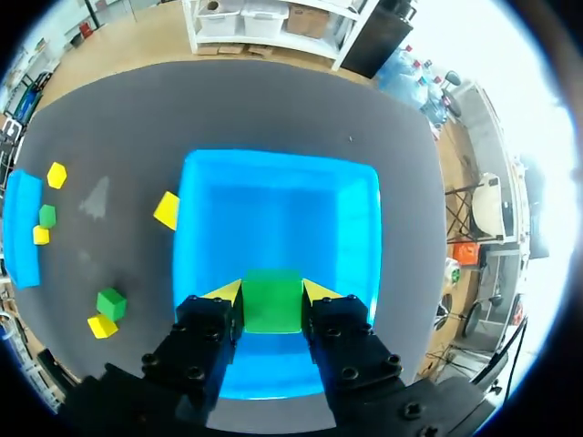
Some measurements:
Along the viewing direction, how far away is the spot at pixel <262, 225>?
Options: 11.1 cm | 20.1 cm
20.1 cm
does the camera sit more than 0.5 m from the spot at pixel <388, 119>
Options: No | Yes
No
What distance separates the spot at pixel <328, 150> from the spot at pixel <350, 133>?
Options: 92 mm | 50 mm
50 mm
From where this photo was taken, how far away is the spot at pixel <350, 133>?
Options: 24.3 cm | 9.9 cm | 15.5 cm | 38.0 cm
24.3 cm
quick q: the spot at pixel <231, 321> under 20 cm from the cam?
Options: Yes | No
Yes
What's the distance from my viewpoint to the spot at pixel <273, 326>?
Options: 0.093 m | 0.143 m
0.093 m
